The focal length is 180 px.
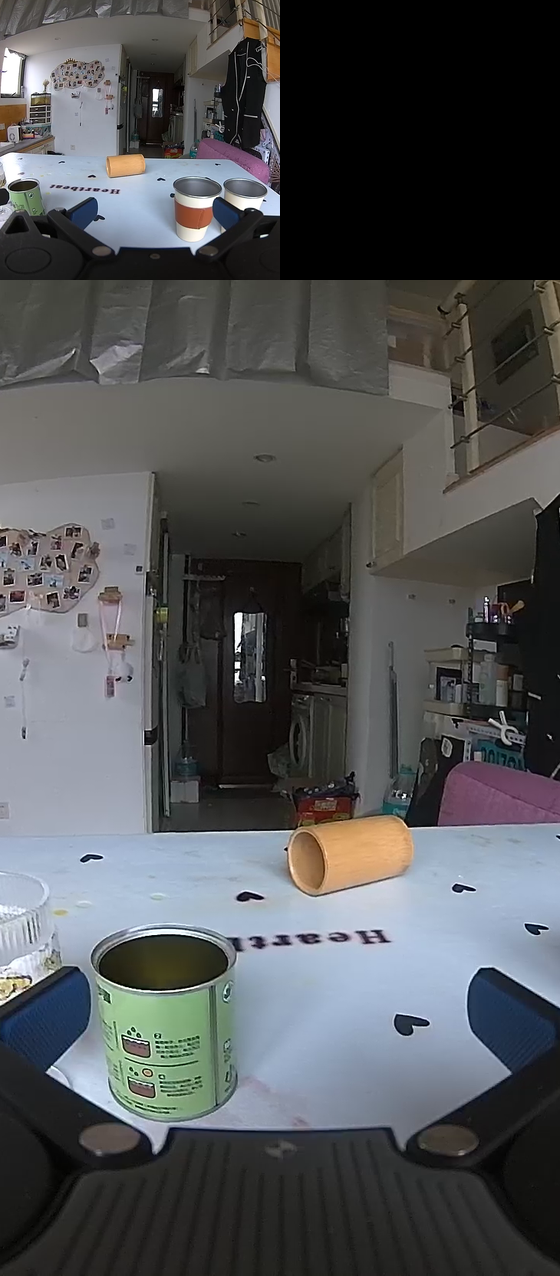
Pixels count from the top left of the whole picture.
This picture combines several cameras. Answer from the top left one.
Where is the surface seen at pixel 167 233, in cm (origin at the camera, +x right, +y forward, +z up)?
(4.8, 30.4, -17.3)

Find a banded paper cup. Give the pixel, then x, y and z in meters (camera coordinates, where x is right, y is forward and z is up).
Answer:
(194,210), at (0.082, 0.254, -0.107)

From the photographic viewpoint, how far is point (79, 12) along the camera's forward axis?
1.462 meters

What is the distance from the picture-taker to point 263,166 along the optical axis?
2.177 feet

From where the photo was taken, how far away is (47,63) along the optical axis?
8.208 ft

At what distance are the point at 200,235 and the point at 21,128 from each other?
9.061ft

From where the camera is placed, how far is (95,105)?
260.8 centimetres

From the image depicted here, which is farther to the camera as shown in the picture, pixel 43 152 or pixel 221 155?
pixel 43 152

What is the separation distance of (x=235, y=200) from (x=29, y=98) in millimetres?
3198

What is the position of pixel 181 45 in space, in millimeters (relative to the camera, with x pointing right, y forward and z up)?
(563, 2339, 1389)

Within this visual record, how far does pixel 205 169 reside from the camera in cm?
66.1

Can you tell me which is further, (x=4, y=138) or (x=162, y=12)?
(x=4, y=138)

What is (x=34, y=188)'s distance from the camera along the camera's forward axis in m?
0.303

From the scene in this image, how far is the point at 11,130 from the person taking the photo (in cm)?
204.1

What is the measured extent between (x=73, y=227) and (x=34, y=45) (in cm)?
289.3

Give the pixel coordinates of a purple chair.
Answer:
[233,156]

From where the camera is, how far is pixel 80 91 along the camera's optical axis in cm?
257.6

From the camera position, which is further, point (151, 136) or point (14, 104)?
point (151, 136)

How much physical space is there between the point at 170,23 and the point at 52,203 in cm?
200.3
